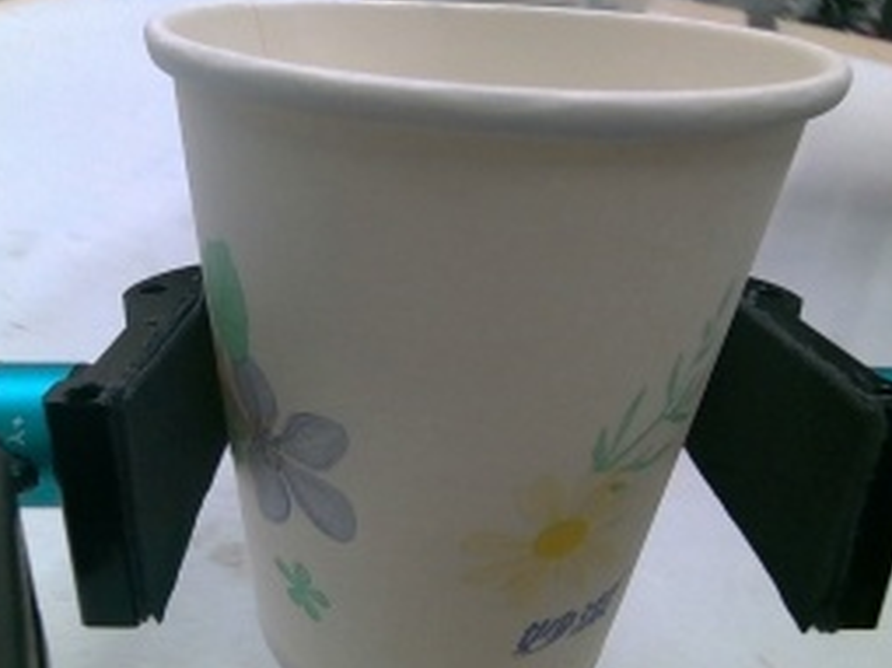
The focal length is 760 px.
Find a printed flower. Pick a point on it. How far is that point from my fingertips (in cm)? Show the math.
Where the fingertips would meet: at (449, 360), depth ≈ 11.4 cm
Printed flower: at (557, 550), depth ≈ 7.8 cm
Ahead = object depth - fingertip depth = 7.8 - 11.4 = -3.6 cm
Right of the fingertips ≈ 0.8 cm
Down from the fingertips ≈ 1.7 cm
Straight-line distance = √(ahead² + right² + down²) = √((-3.6)² + 0.8² + 1.7²) = 4.1 cm
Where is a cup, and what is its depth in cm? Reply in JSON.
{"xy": [484, 173], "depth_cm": 5.4}
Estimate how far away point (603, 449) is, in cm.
7.1
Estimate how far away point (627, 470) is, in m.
0.07
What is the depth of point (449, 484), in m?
0.07
